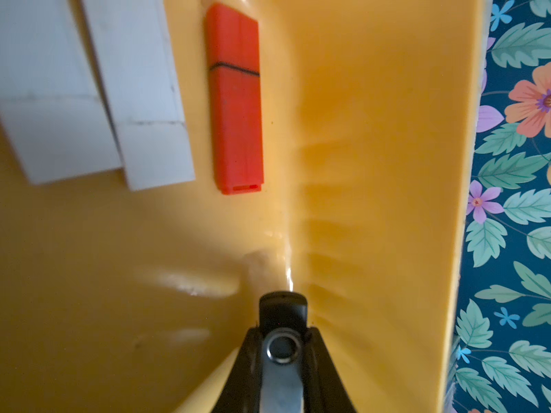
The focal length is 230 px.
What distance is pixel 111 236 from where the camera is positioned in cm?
6.9

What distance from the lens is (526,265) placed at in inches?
12.41

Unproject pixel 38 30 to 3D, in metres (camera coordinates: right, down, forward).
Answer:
(-0.049, -0.034, 0.050)

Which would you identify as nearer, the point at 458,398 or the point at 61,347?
the point at 61,347

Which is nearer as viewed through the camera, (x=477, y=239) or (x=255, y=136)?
(x=255, y=136)

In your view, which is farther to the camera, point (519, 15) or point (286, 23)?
point (519, 15)

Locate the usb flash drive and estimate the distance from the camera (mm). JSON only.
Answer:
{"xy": [238, 124], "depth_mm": 82}

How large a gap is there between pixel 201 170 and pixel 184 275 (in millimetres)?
35

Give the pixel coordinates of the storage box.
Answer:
(378, 179)

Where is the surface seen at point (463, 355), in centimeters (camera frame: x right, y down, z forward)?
(34.0, 25.1, 39.7)

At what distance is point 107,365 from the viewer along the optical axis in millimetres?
73

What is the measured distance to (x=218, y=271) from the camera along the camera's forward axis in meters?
0.09

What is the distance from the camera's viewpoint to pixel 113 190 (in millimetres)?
67

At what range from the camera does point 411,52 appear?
0.06m

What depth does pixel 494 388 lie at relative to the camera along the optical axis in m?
0.37

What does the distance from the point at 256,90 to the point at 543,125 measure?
0.42m

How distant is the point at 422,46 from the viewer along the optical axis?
0.06 metres

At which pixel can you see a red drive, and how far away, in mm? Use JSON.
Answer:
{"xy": [236, 103], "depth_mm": 81}

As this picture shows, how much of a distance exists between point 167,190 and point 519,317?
50.3 cm

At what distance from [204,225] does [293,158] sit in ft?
0.15
